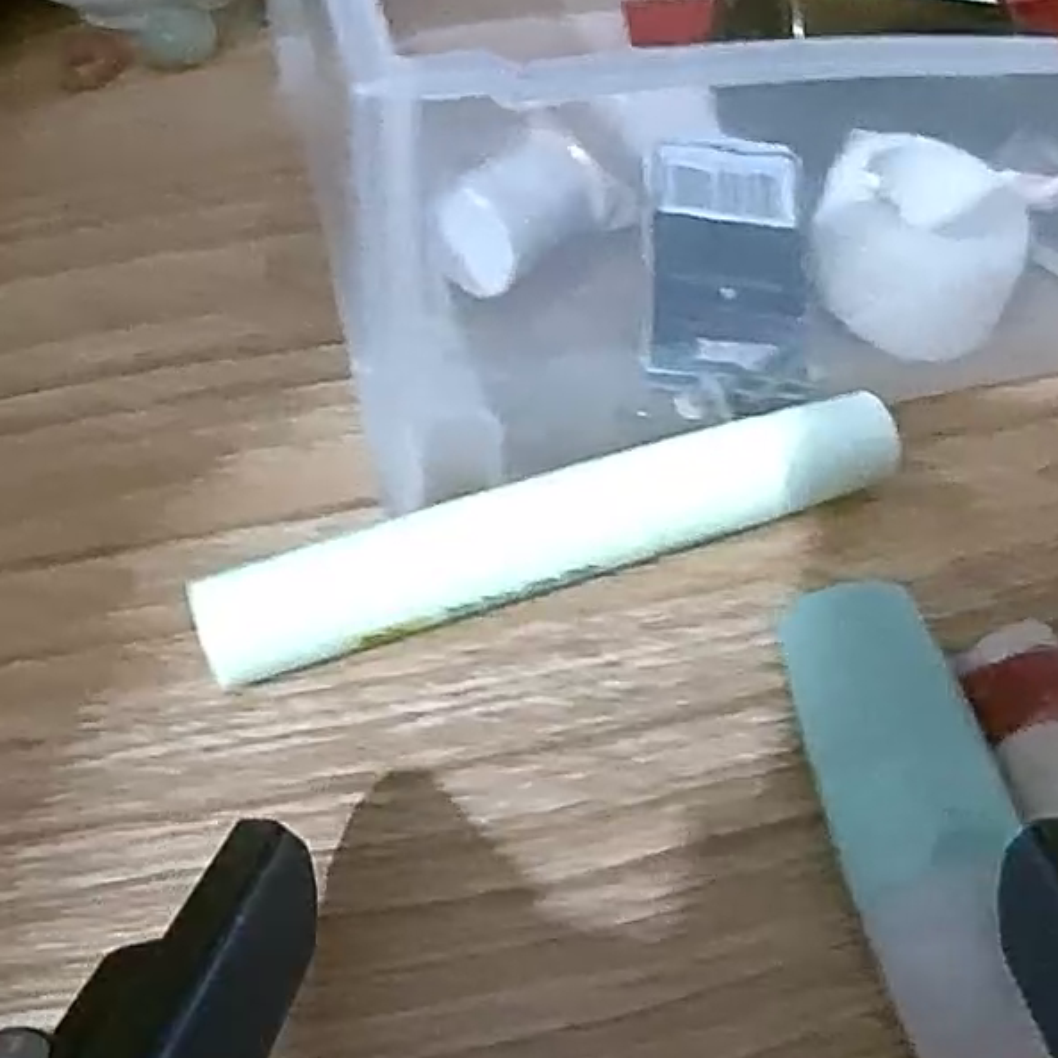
Q1. Do you know how wide the white tube located at 477,552 is?
A1. Around 0.6 inches, I'd say.

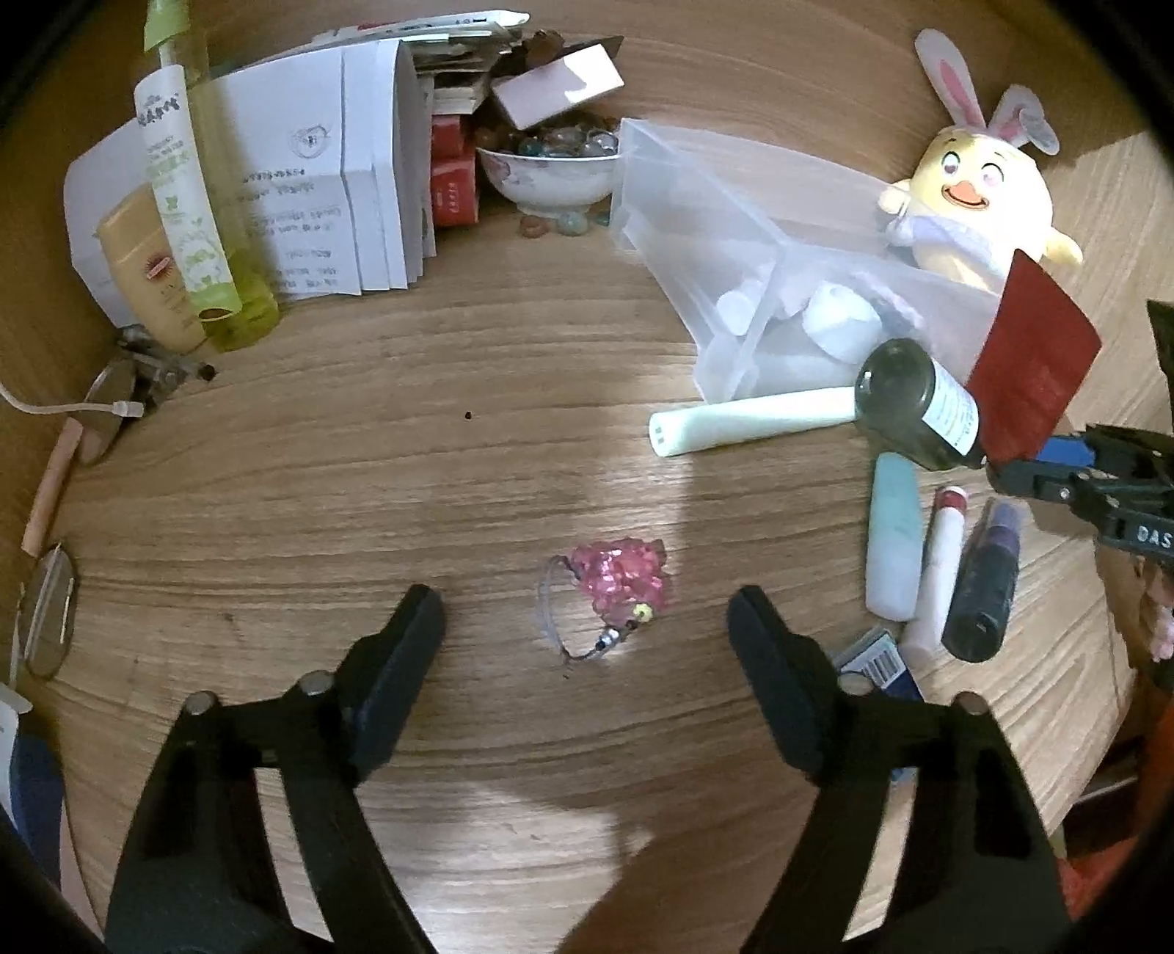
Q2. Do you know how wide the pink charm located at 621,574 is?
A2. Around 1.1 inches, I'd say.

